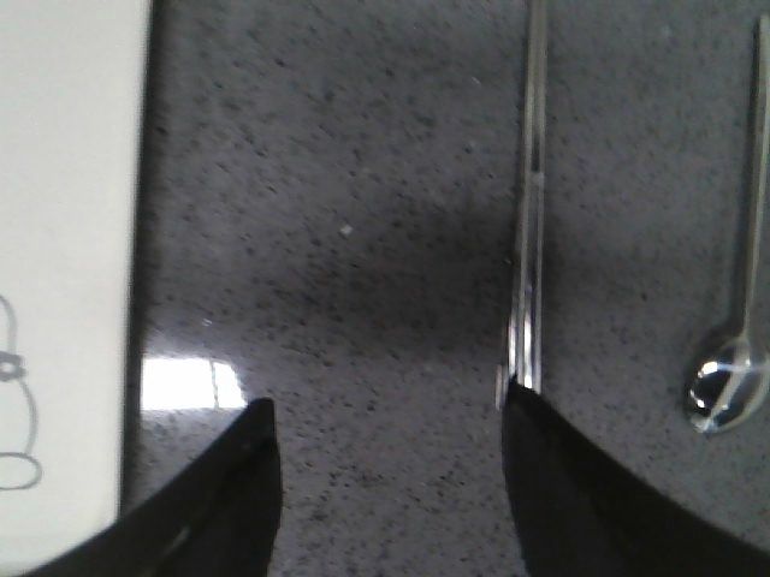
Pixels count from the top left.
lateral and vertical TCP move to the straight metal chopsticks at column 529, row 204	Right: 6 centimeters and up: 1 centimeter
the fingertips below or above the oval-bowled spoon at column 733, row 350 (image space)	Below
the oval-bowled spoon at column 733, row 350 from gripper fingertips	20 centimeters
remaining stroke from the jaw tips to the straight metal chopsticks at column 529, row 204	14 centimeters
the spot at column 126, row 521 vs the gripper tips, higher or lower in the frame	Lower
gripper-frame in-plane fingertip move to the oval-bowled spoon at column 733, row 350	Right: 15 centimeters and down: 5 centimeters
